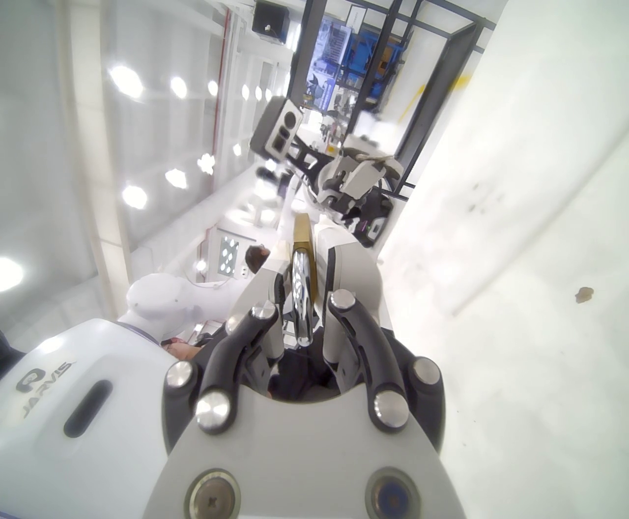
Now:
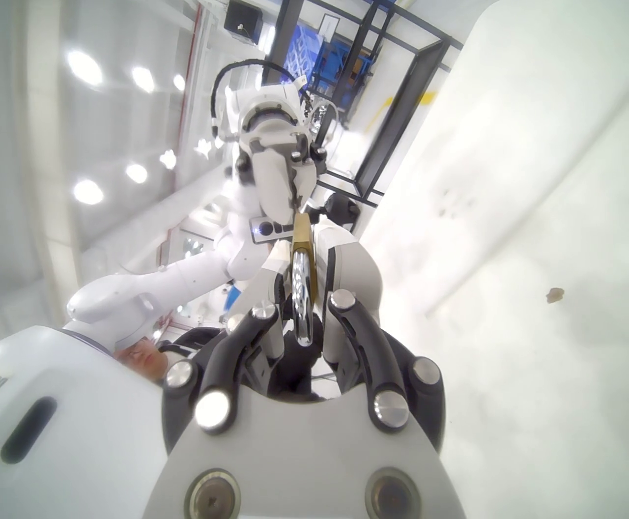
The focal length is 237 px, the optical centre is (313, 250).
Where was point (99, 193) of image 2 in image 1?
[144, 197]
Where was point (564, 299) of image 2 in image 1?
[594, 299]
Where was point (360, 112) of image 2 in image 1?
[393, 102]
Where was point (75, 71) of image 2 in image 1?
[118, 84]
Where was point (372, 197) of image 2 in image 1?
[404, 190]
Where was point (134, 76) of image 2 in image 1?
[171, 86]
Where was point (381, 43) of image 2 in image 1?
[412, 29]
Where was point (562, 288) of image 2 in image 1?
[592, 288]
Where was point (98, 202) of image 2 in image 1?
[143, 206]
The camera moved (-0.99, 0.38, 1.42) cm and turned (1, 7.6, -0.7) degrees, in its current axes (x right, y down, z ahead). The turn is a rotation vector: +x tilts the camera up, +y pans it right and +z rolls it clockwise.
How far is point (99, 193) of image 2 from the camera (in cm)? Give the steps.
Same point in image 1: (144, 197)
Lens distortion: too large to triangulate
Estimated depth ≈ 386.5 cm
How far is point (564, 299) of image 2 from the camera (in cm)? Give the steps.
Same point in image 1: (594, 299)
Lens distortion: too large to triangulate
Estimated depth ≈ 17.2 cm
